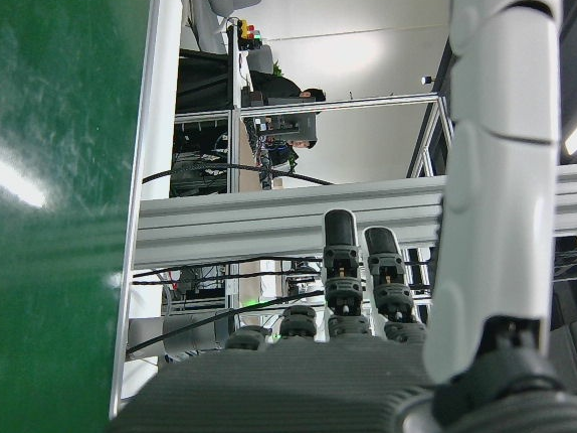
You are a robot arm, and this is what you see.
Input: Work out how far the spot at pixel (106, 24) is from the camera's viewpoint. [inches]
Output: 11.0 in
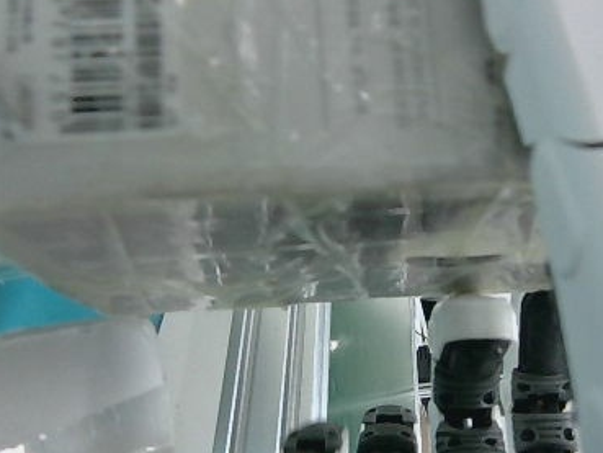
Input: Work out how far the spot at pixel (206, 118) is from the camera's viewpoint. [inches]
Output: 3.2 in
